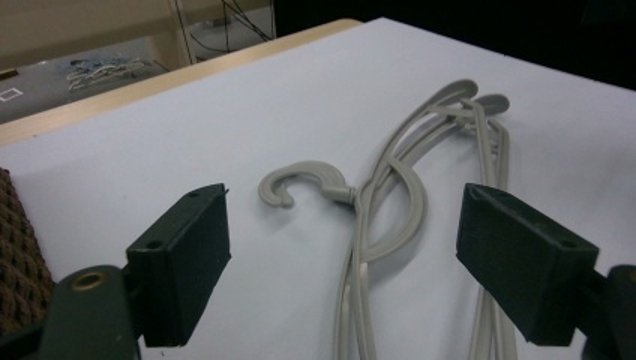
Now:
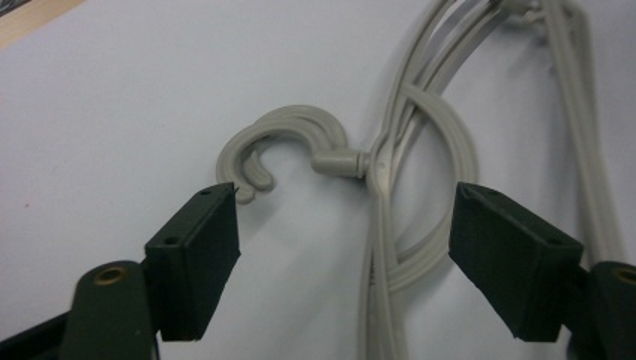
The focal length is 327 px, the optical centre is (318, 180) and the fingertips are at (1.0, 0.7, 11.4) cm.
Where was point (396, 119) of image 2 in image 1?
[378, 173]
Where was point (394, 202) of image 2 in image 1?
[371, 223]
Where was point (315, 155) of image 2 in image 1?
[323, 186]
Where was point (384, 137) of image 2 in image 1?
[369, 181]
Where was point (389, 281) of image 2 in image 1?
[361, 256]
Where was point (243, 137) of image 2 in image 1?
[277, 173]
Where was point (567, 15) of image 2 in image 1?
[496, 131]
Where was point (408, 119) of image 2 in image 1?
[387, 175]
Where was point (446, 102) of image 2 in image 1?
[413, 171]
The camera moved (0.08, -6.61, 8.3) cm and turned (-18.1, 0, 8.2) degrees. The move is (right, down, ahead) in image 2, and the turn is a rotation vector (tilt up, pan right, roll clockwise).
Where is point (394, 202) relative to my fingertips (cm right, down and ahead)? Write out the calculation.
Match in image 1: (371, 223)
Lens distortion: small
Corrected for the turn = (371, 223) rotated by (18.1, 0, -8.2) degrees = (370, 111)
Disparity in y = 111 - 202 = -91 px
Pixels from centre = 111 - 180 = -69 px
Depth = (focal length × move down - pixels from centre × move ahead) / disparity = (327 × (-6.61) - (-69) × 8.3) / (-91) = (-2161.47 - (-572.7)) / (-91) = -1588.77 / (-91) = 17.5 cm
Right of the camera = (x - centre x) × depth / focal length = (394 - 318) × 17.5 / 327 = 4.1 cm
Down from the camera = (y - centre y) × depth / focal length = (202 - 180) × 17.5 / 327 = 1.2 cm
From the fingertips = (right, down, depth) - fingertips = (4.1, 1.2, 17.5) - (1.0, 0.7, 11.4) = (3.1, 0.5, 6.1) cm
Between the fingers? no
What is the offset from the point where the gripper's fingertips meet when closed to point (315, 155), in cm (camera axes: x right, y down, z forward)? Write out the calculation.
Match in image 1: (323, 186)
Lens distortion: small
Corrected for the turn = (323, 186) rotated by (18.1, 0, -8.2) degrees = (316, 79)
Disparity in y = 79 - 155 = -76 px
Pixels from centre = 79 - 180 = -101 px
Depth = (focal length × move down - pixels from centre × move ahead) / disparity = (327 × (-6.61) - (-101) × 8.3) / (-76) = (-2161.47 - (-838.3)) / (-76) = -1323.17 / (-76) = 17.4 cm
Right of the camera = (x - centre x) × depth / focal length = (315 - 318) × 17.4 / 327 = -0.2 cm
Down from the camera = (y - centre y) × depth / focal length = (155 - 180) × 17.4 / 327 = -1.3 cm
From the fingertips = (right, down, depth) - fingertips = (-0.2, -1.3, 17.4) - (1.0, 0.7, 11.4) = (-1.2, -2.0, 6.0) cm
Between the fingers? no
